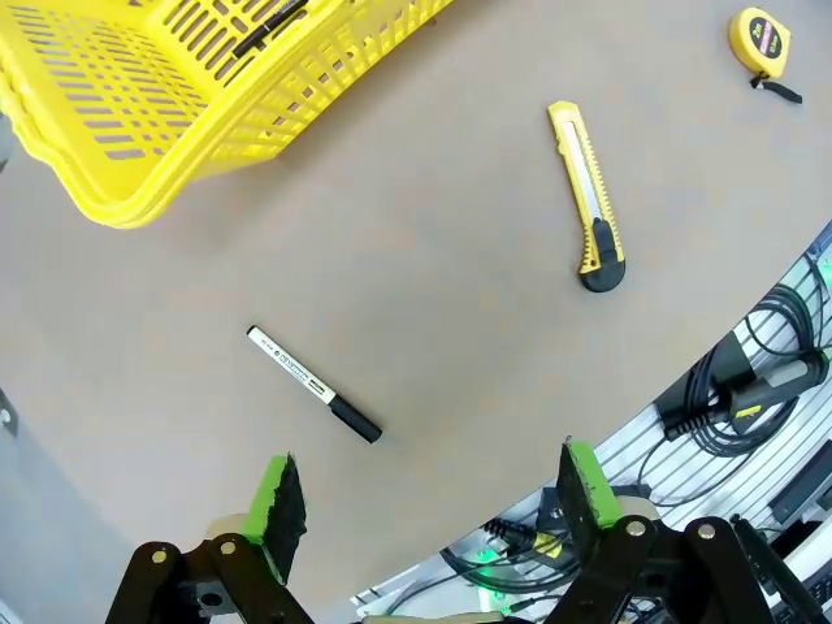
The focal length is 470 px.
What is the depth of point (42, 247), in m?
0.364
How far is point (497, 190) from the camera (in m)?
0.335
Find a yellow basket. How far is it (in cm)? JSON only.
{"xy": [134, 98], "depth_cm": 22.9}
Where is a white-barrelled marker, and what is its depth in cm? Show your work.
Location: (351, 416)
Opposite edges: (248, 332), (378, 438)
Apparent size = sqrt((378 - 248)^2 + (438 - 332)^2) = 168 px
Actual size: about 13.7 cm
Depth = focal length * actual size / apparent size = 470 * 13.7 / 168 = 38.3 cm
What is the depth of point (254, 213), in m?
0.348
